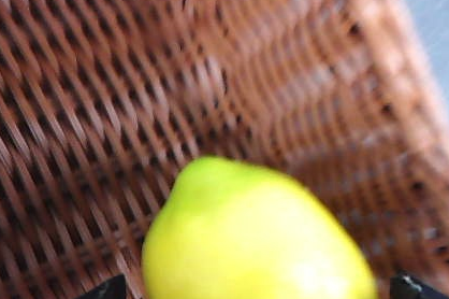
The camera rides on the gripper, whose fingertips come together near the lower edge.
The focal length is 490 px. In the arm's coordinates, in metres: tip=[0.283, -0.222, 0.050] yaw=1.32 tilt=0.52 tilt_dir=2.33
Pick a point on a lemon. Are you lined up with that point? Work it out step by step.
Lemon: at (263, 298)
Going straight down, the gripper lands at: (260, 289)
Offset right in the image ≈ -0.007 m
Offset up in the image ≈ 0.001 m
Image right, in the arm's axes = (cos(yaw), sin(yaw)) = (cos(1.32), sin(1.32)) = (0.248, 0.969)
Image up, in the arm's axes = (-sin(yaw), cos(yaw)) = (-0.969, 0.248)
Move = offset right × image right + offset up × image up = -0.007 × (0.248, 0.969) + 0.001 × (-0.969, 0.248) = (-0.003, -0.007) m
New position = tip + move = (0.283, -0.222) + (-0.003, -0.007) = (0.280, -0.229) m
Length of the move = √((-0.003)² + (-0.007)²) = 0.008 m
Lined up (within 0.02 m)? 0.008 < 0.02, so yes
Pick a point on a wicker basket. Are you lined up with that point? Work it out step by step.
Wicker basket: at (121, 55)
Going straight down, the gripper lands at: (260, 289)
Offset right in the image ≈ -0.037 m
Offset up in the image ≈ 0.071 m
Image right, in the arm's axes = (cos(yaw), sin(yaw)) = (cos(1.32), sin(1.32)) = (0.248, 0.969)
Image up, in the arm's axes = (-sin(yaw), cos(yaw)) = (-0.969, 0.248)
Move = offset right × image right + offset up × image up = -0.037 × (0.248, 0.969) + 0.071 × (-0.969, 0.248) = (-0.078, -0.018) m
New position = tip + move = (0.283, -0.222) + (-0.078, -0.018) = (0.205, -0.240) m
Length of the move = √((-0.078)² + (-0.018)²) = 0.080 m
Lined up (within 0.02 m)? 0.080 ≥ 0.02, so no
